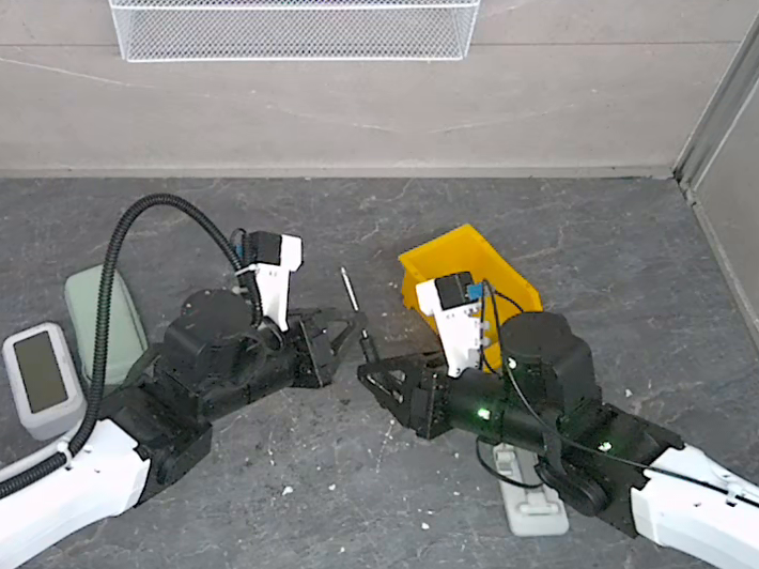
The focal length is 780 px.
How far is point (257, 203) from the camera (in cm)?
120.4
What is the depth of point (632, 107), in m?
1.182
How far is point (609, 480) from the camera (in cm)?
57.9
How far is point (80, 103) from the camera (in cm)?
117.2
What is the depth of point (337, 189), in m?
1.223
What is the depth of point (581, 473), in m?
0.602
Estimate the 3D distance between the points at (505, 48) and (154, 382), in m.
0.722
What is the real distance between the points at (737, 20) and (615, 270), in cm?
37.7
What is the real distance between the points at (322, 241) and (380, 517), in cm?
41.4
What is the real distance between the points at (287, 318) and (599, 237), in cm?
66.5
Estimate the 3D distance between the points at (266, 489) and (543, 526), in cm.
31.6
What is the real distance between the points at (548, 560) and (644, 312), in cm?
39.3
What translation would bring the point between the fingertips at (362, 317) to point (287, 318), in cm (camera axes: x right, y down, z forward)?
-7.6, -0.6, -7.4
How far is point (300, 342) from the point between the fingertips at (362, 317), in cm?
10.7
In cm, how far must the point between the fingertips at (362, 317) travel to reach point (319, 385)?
11.3
